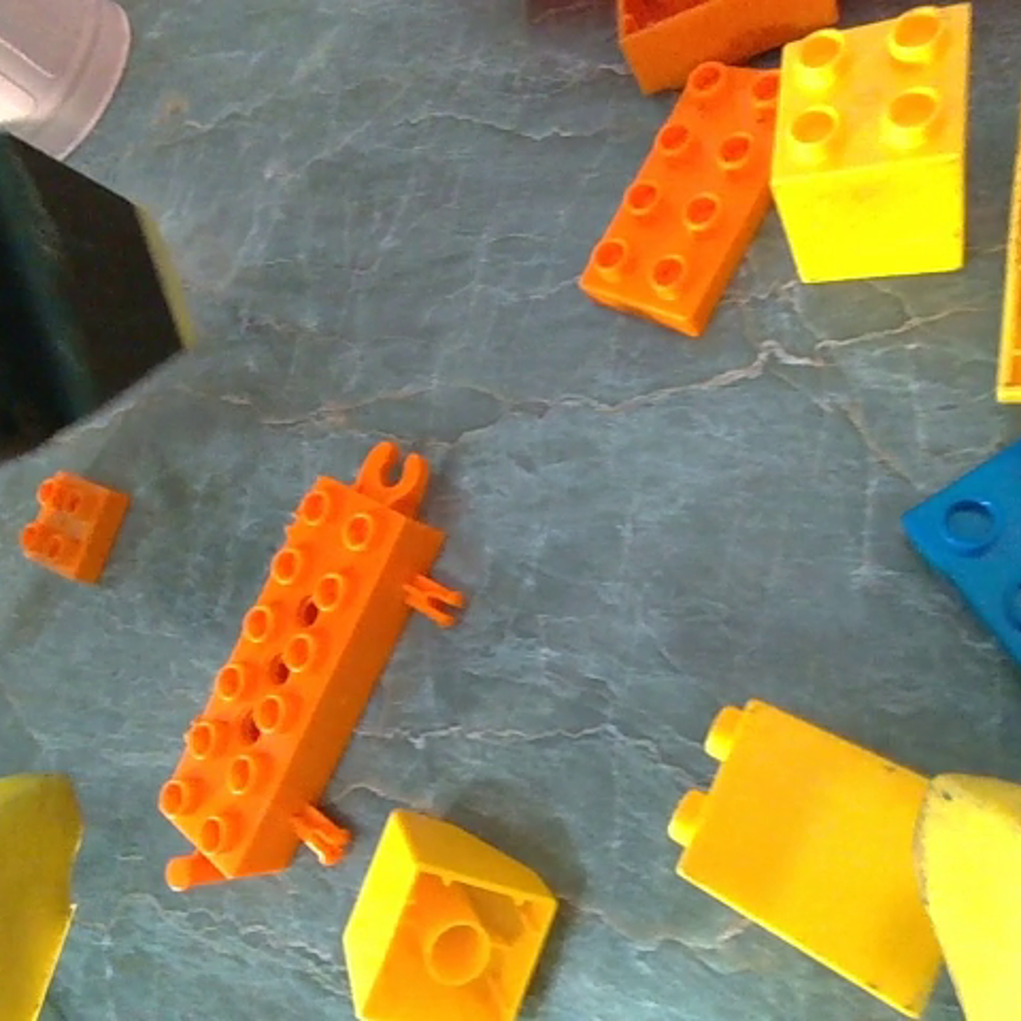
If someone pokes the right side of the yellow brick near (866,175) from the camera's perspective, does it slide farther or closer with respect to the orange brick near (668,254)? closer
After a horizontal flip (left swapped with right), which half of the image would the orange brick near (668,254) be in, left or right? left
